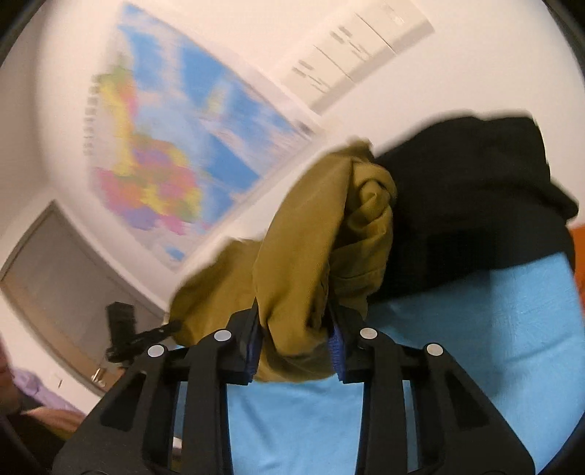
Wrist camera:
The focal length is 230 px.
Operator: Pick the farther one: the spot at [341, 134] or the spot at [305, 74]. Answer in a sentence.
Robot: Of the two, the spot at [341, 134] and the spot at [305, 74], the farther is the spot at [341, 134].
Operator: Which object has the greater depth, the spot at [175, 67] or the spot at [234, 190]? Answer in a sentence.
Robot: Looking at the spot at [175, 67] and the spot at [234, 190], the one further back is the spot at [234, 190].
Operator: Does the camera see the spot at [182, 99] from a shorter distance than the spot at [155, 243]? (Y/N)
Robot: Y
Operator: How far does the camera sit from the spot at [248, 198]? Answer in a sentence.
Robot: Seen from the camera, the spot at [248, 198] lies at a depth of 529 mm.
Operator: Checking: how far is the spot at [155, 243] from the spot at [248, 198]? Answer in a sentence.
Robot: The spot at [248, 198] lies at a distance from the spot at [155, 243] of about 601 mm.
